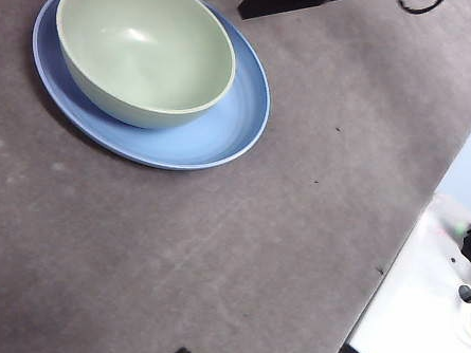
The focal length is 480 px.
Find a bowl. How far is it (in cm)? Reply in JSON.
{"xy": [149, 55], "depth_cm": 43.9}
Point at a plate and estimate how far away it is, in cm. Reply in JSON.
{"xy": [209, 142], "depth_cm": 42.9}
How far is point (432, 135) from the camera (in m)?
0.588
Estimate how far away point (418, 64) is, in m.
0.637
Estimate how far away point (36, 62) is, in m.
0.365
